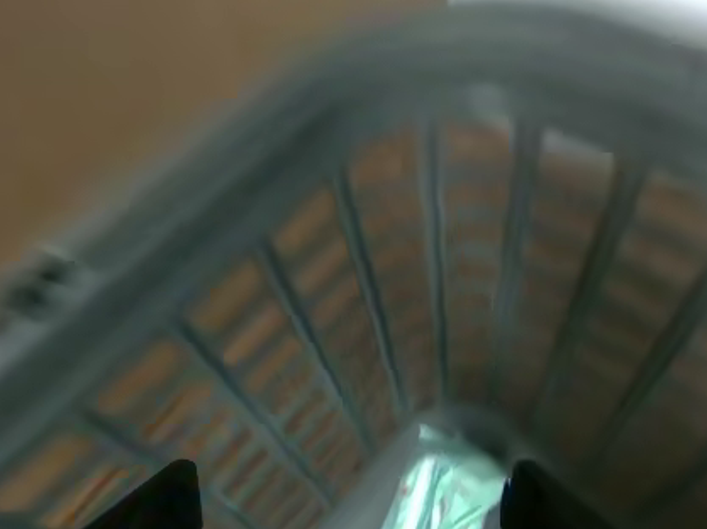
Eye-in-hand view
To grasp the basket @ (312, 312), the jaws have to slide left.
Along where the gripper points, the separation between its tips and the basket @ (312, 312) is twelve centimetres.
